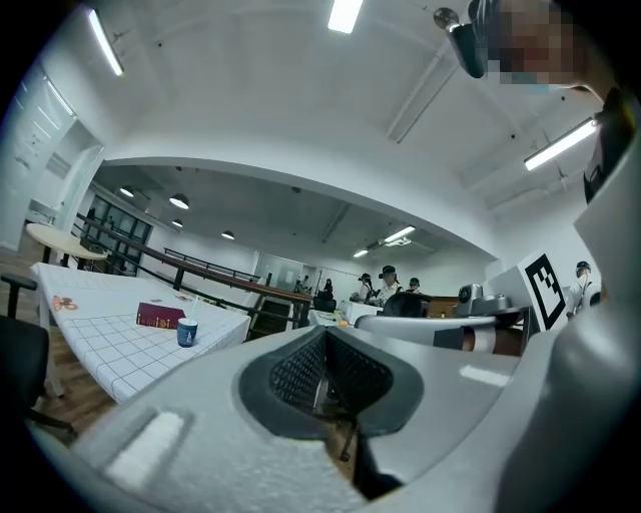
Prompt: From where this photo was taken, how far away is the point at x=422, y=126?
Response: The z-distance from the camera to the point at x=422, y=126 is 1.57m.

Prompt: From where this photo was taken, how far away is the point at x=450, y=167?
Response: The z-distance from the camera to the point at x=450, y=167 is 2.01m.

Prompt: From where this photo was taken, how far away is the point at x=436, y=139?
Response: The z-distance from the camera to the point at x=436, y=139 is 1.69m.

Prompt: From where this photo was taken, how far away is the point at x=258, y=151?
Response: The z-distance from the camera to the point at x=258, y=151 is 1.48m.

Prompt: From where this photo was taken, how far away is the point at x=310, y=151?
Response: The z-distance from the camera to the point at x=310, y=151 is 1.61m.

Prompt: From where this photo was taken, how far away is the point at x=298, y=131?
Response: The z-distance from the camera to the point at x=298, y=131 is 1.66m.

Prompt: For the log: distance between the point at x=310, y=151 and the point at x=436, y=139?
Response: The estimated distance from the point at x=436, y=139 to the point at x=310, y=151 is 1.97m.

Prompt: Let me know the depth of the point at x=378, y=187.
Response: Measured from the camera, the point at x=378, y=187 is 1.64m away.

